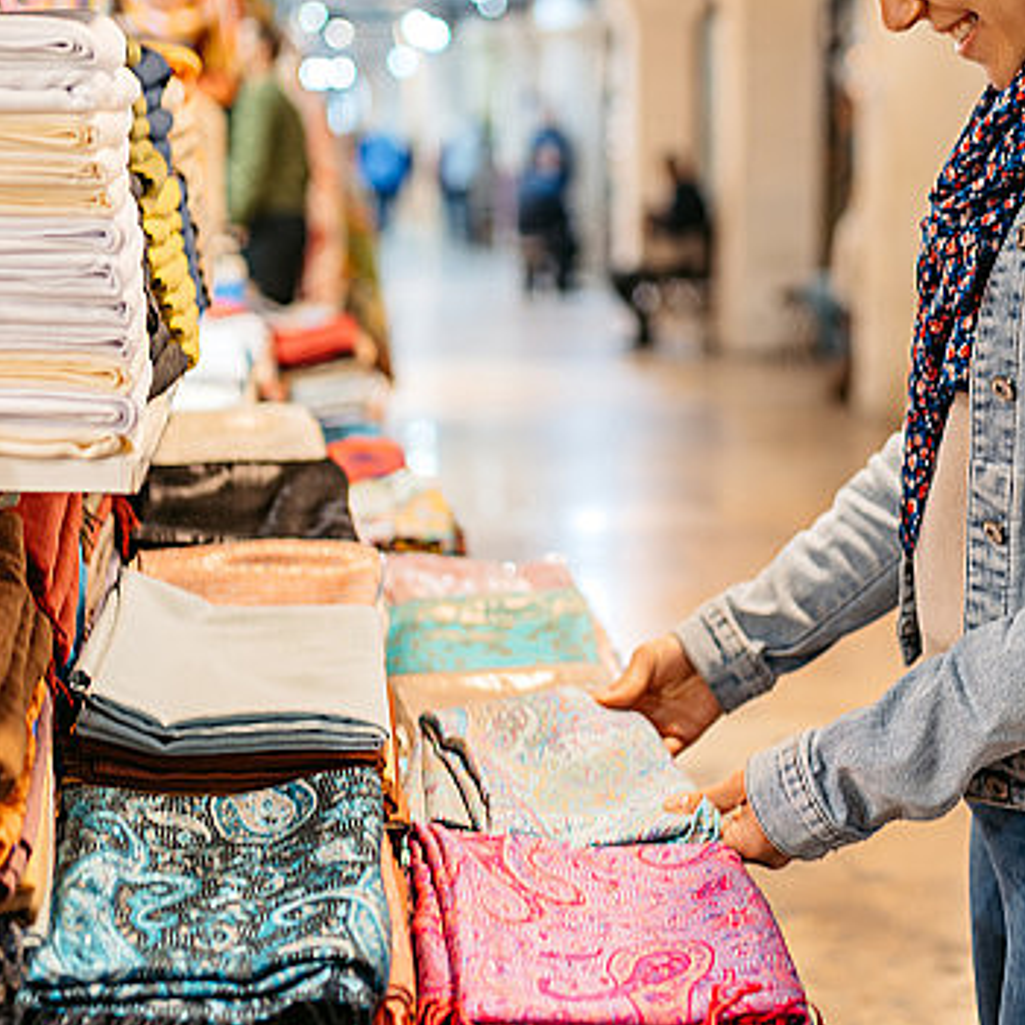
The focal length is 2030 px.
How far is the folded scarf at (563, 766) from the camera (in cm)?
230.1
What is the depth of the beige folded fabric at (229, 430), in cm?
370.5
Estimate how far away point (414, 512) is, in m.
4.061
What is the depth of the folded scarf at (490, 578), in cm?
349.2
